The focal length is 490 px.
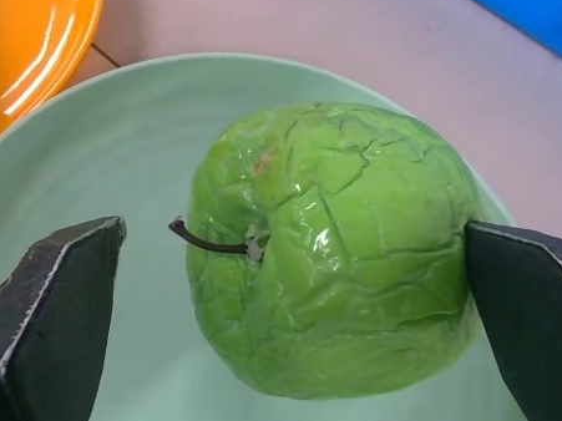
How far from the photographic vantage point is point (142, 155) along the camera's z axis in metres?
0.168

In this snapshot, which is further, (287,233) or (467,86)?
(467,86)

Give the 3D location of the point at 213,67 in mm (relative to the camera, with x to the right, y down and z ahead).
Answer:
(-25, -52, 177)

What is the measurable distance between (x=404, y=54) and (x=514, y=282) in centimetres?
19.1

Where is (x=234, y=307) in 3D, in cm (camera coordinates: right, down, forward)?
(-0.9, 1.9, 9.7)

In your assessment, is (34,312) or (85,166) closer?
(34,312)

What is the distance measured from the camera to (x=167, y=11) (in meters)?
0.212

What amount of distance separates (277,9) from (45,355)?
20.9cm

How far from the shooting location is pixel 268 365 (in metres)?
0.094

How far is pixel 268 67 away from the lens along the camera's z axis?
183mm

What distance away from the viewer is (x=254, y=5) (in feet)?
0.757

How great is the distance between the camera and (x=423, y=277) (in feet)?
0.294

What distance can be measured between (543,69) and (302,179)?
24.6 centimetres

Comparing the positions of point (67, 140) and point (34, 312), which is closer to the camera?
point (34, 312)

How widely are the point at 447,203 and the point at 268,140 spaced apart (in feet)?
0.119

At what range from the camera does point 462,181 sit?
10.0 cm

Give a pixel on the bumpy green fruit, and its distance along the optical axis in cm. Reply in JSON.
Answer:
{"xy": [340, 248], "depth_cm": 8.5}

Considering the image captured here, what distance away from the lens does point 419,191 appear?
0.091 metres
